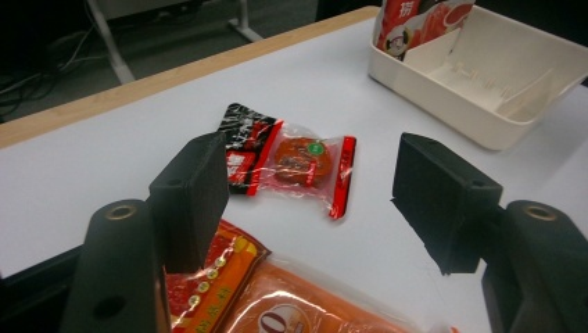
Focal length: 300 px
* **the orange pack seen at [278, 304] distance from lens (m):** 0.217
* **est. distance the point at [15, 255] to the orange pack seen at [278, 304] (m):** 0.224
* **camera range to the point at [15, 255] (m):** 0.249
